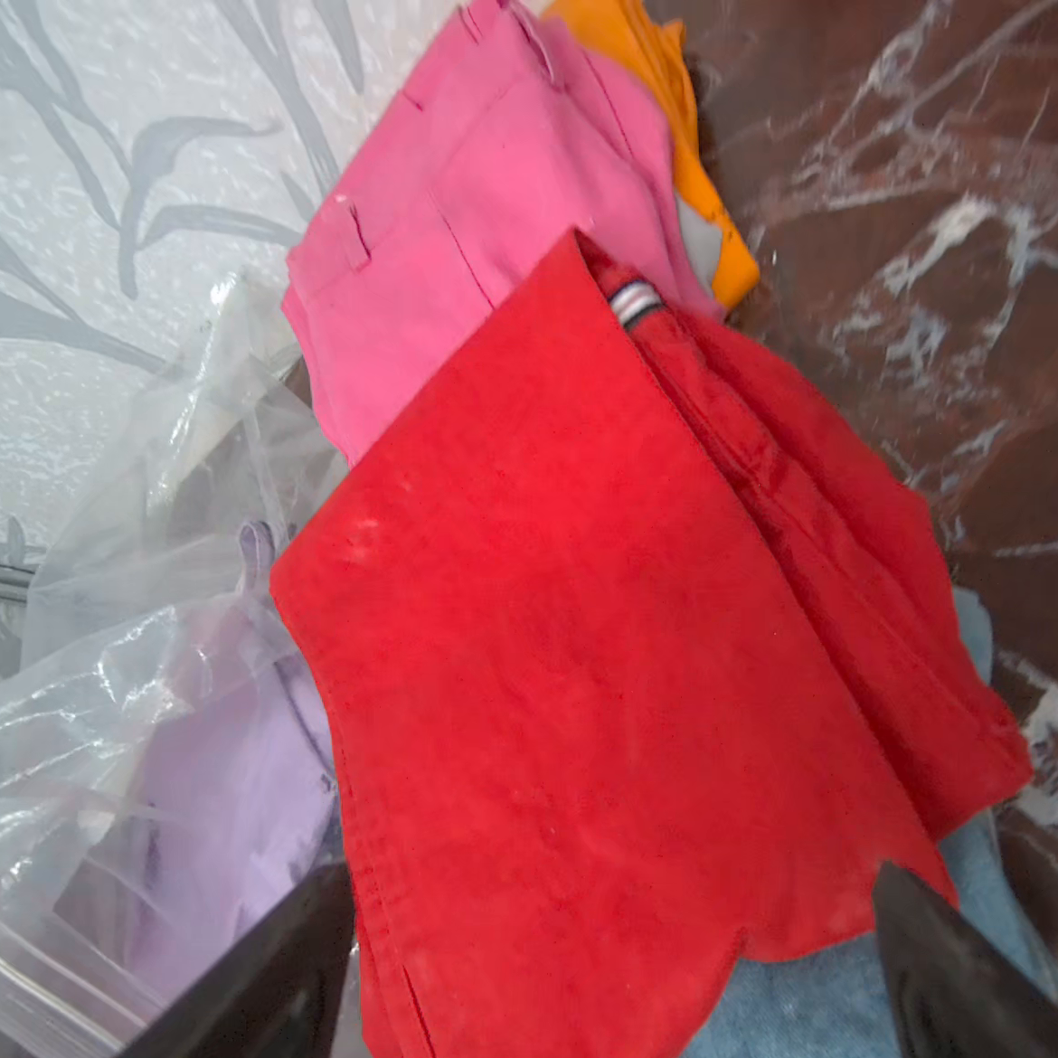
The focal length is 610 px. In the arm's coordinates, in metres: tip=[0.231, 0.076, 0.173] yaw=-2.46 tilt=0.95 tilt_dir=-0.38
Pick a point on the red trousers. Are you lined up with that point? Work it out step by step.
Red trousers: at (601, 610)
Going straight down, the gripper lands at: (797, 840)
Offset right in the image ≈ -0.065 m
Offset up in the image ≈ 0.067 m
Image right, in the arm's axes = (cos(yaw), sin(yaw)) = (cos(-2.46), sin(-2.46)) = (-0.777, -0.630)
Image up, in the arm's axes = (-sin(yaw), cos(yaw)) = (0.630, -0.777)
Move = offset right × image right + offset up × image up = -0.065 × (-0.777, -0.630) + 0.067 × (0.630, -0.777) = (0.093, -0.011) m
New position = tip + move = (0.231, 0.076) + (0.093, -0.011) = (0.324, 0.065) m
Distance to move = √(0.093² + (-0.011)²) = 0.094 m
Lined up (within 0.02 m)? 0.094 ≥ 0.02, so no
